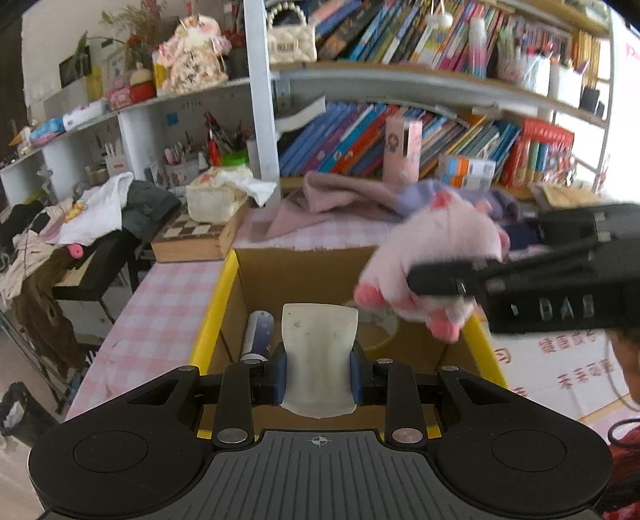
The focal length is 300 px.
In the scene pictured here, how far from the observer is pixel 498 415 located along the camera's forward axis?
6.0 centimetres

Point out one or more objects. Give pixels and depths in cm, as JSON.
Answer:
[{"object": "yellow cardboard box", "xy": [213, 315], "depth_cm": 25.3}]

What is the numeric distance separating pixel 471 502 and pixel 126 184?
2.533ft

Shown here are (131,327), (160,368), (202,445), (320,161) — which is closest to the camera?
(202,445)

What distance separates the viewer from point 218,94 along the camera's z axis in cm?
74.7

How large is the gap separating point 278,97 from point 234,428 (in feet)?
2.921

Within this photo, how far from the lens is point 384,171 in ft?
2.117

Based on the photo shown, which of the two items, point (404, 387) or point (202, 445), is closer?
point (202, 445)

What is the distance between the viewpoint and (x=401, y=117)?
590mm

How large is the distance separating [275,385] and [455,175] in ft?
2.257

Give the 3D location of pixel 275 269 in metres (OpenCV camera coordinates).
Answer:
(-0.054, -0.009, 0.341)

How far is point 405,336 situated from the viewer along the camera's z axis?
354 mm

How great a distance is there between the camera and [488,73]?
1.717ft

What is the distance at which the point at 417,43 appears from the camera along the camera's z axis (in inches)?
19.64

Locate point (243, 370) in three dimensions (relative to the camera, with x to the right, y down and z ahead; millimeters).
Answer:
(-25, 30, 92)

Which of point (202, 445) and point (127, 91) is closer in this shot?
point (202, 445)

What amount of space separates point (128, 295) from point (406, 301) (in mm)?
1120

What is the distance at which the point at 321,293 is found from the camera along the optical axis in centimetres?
36.3
